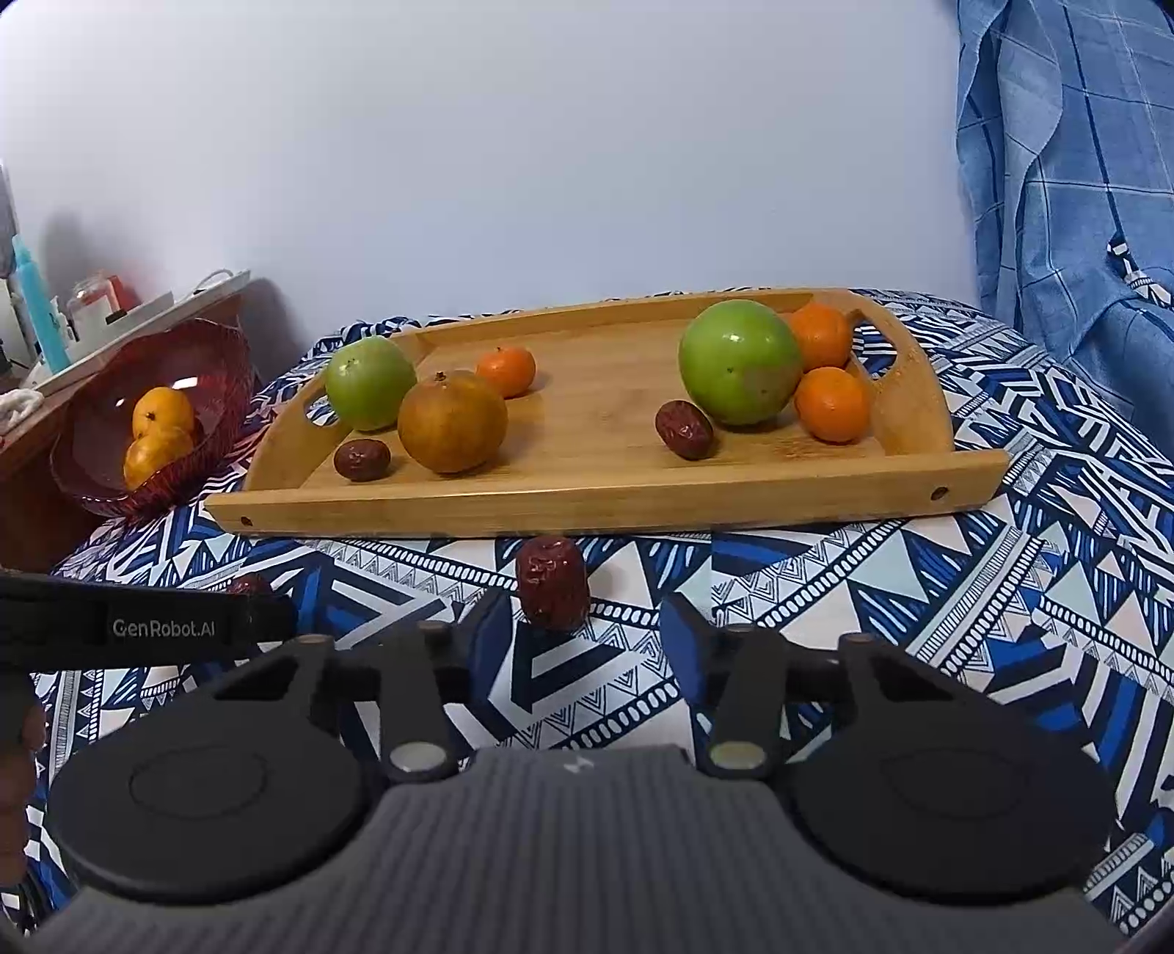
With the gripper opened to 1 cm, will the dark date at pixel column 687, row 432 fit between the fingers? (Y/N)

N

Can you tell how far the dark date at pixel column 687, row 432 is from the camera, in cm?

23.0 cm

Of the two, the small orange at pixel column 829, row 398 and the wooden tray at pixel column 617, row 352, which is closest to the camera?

the small orange

